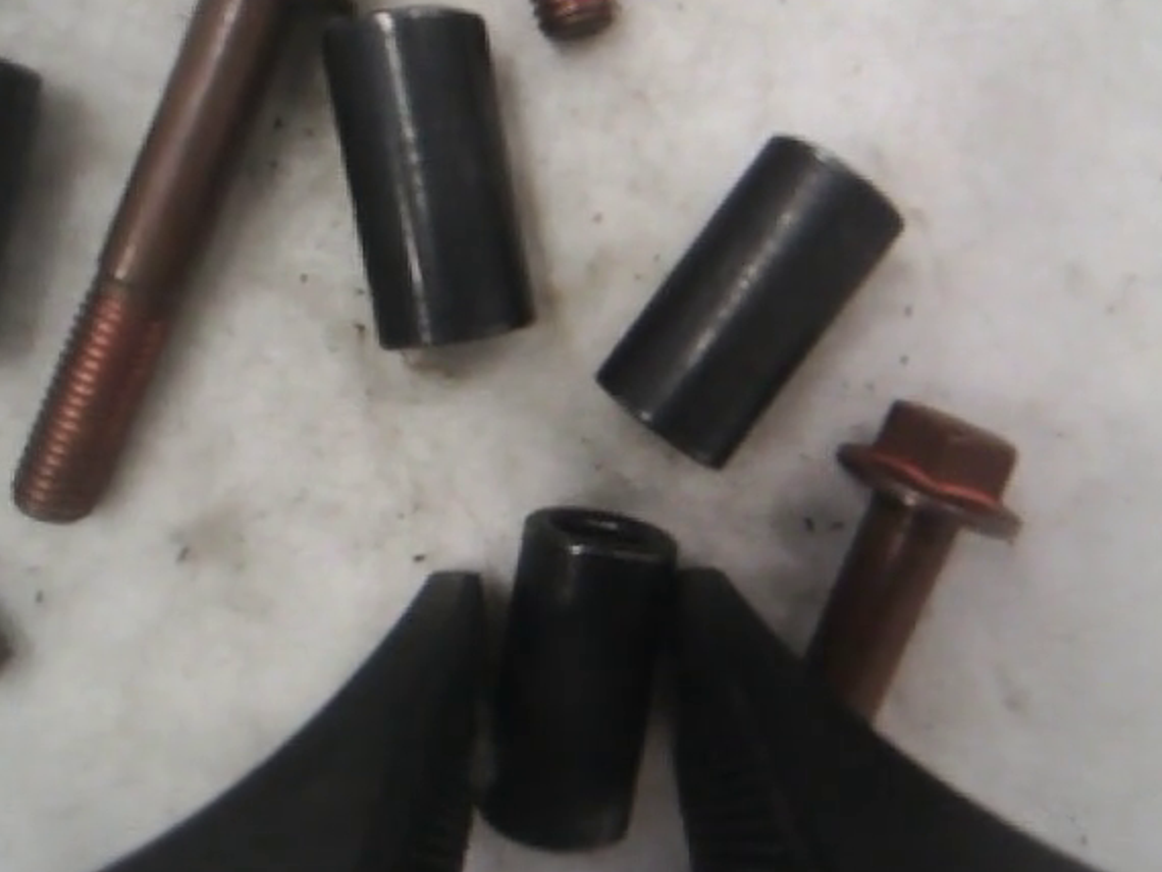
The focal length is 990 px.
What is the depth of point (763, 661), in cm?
9.3
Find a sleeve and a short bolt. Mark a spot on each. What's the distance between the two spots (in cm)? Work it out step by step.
Sleeve: pixel (573, 716), depth ≈ 10.7 cm
Short bolt: pixel (908, 532), depth ≈ 11.1 cm
Difference in the image plane ≈ 4.1 cm
Depth difference = 11.1 − 10.7 = 0.4 cm
Total distance = √(difference in the image plane² + depth difference²) = √(4.1² + 0.4²) = 4.1 cm
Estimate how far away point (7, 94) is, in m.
0.103
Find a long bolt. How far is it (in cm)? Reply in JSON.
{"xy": [139, 249], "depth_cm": 10.6}
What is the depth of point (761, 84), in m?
0.115
